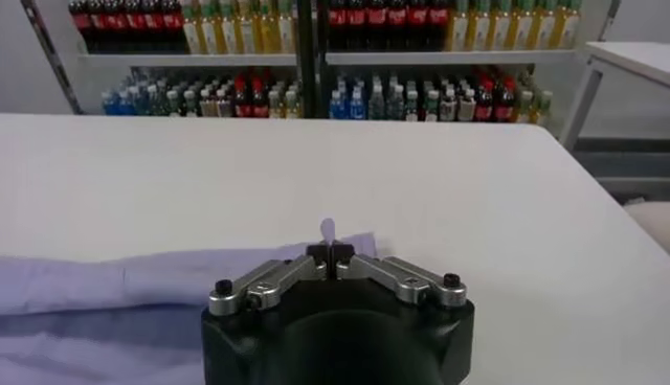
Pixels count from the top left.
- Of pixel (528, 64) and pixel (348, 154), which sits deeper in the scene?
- Pixel (528, 64)
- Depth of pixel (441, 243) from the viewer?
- Approximately 0.343 m
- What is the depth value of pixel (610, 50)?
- Approximately 0.982 m
